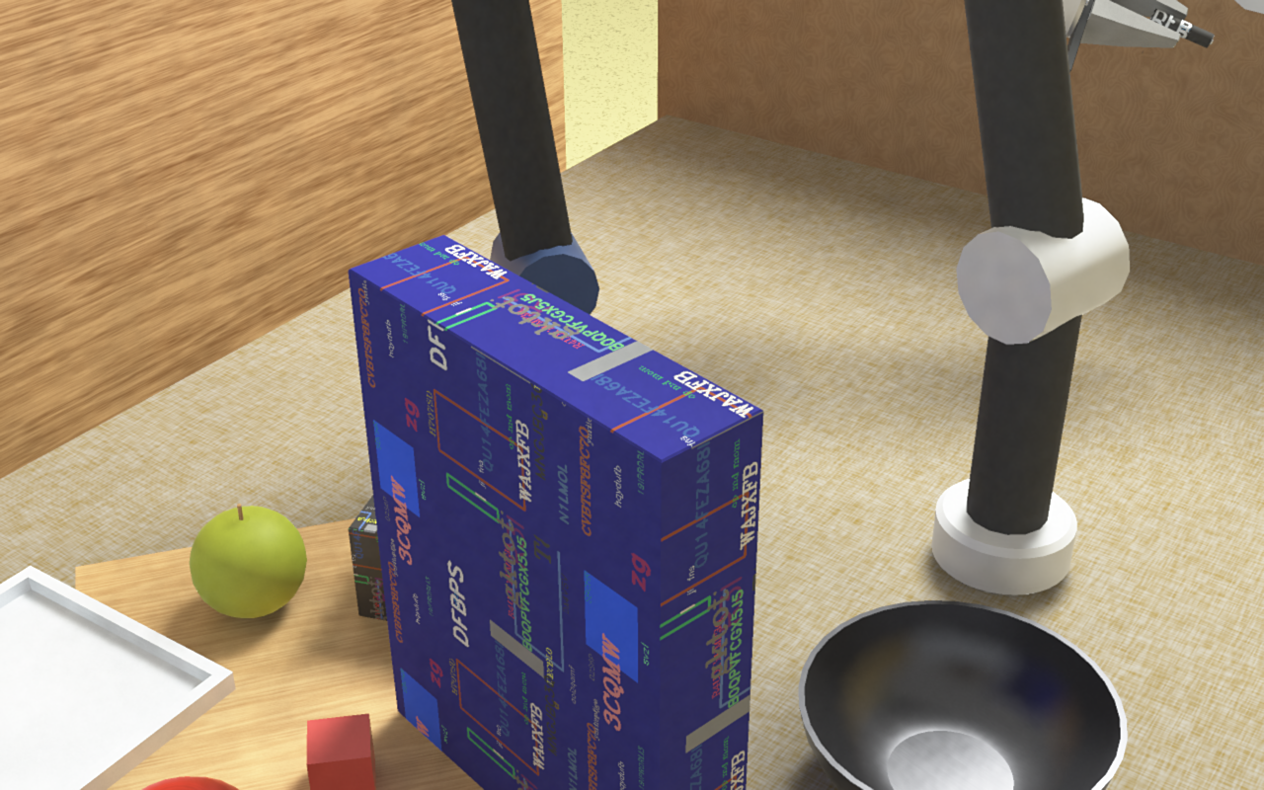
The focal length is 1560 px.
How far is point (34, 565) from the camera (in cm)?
96.1
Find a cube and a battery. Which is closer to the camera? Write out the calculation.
Cube: at (341, 753), depth: about 77.7 cm
Battery: at (1183, 29), depth: about 107.8 cm
Depths: 77.7 < 107.8
Closer: cube
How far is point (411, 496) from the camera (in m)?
0.740
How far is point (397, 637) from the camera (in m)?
0.812
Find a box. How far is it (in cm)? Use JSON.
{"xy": [555, 532], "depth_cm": 64.9}
